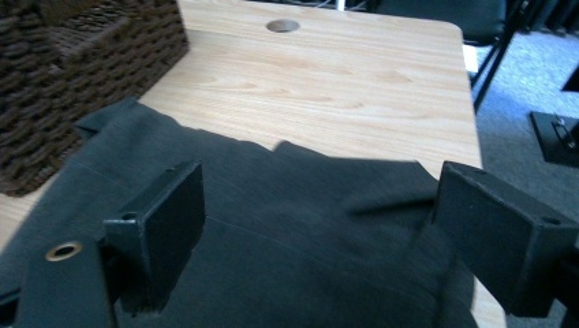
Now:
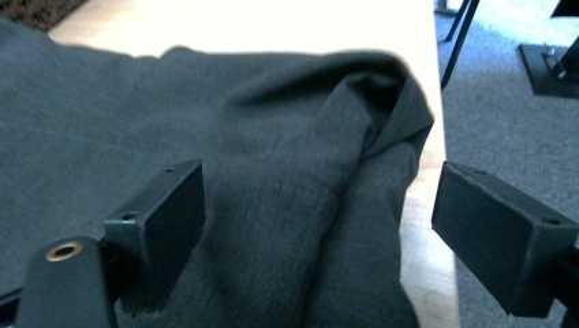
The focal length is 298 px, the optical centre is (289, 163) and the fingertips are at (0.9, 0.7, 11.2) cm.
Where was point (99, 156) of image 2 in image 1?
[229, 235]
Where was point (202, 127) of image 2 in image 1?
[316, 222]
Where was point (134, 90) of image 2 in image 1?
[254, 181]
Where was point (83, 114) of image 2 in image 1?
[218, 198]
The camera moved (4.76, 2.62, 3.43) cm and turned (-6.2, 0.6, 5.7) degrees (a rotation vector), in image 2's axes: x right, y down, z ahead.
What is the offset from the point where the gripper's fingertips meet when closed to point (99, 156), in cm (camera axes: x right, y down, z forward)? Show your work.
In image 1: (229, 235)
Lens distortion: small
With the camera's turn undone = (229, 235) rotated by (6.2, -0.6, -5.7) degrees = (233, 207)
Disparity in x = 233 - 99 = 134 px
Pixels from centre = 233 - 289 = -56 px
Depth = (focal length * move right - pixels from centre * move ahead) / disparity = (298 * 4.76 - (-56) * 3.43) / 134 = (1418.48 - (-192.08)) / 134 = 1610.56 / 134 = 12.0 cm
Right of the camera = (x - centre x) * depth / focal length = (99 - 289) * 12.0 / 298 = -7.7 cm
Down from the camera = (y - centre y) * depth / focal length = (156 - 163) * 12.0 / 298 = -0.3 cm
Offset = (right, down, depth) - fingertips = (-7.7, -0.3, 12.0) - (0.9, 0.7, 11.2) = (-8.6, -1.0, 0.8) cm
If I closed now, would that point be between the fingertips? no
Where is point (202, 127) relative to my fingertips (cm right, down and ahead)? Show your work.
In image 1: (316, 222)
Lens distortion: small
With the camera's turn undone = (316, 222) rotated by (6.2, -0.6, -5.7) degrees = (317, 186)
Disparity in x = 317 - 202 = 115 px
Pixels from centre = 317 - 289 = 28 px
Depth = (focal length * move right - pixels from centre * move ahead) / disparity = (298 * 4.76 - 28 * 3.43) / 115 = (1418.48 - 96.04) / 115 = 1322.44 / 115 = 11.5 cm
Right of the camera = (x - centre x) * depth / focal length = (202 - 289) * 11.5 / 298 = -3.4 cm
Down from the camera = (y - centre y) * depth / focal length = (127 - 163) * 11.5 / 298 = -1.4 cm
Offset = (right, down, depth) - fingertips = (-3.4, -1.4, 11.5) - (0.9, 0.7, 11.2) = (-4.3, -2.1, 0.3) cm
If I closed now, would that point be between the fingertips? no
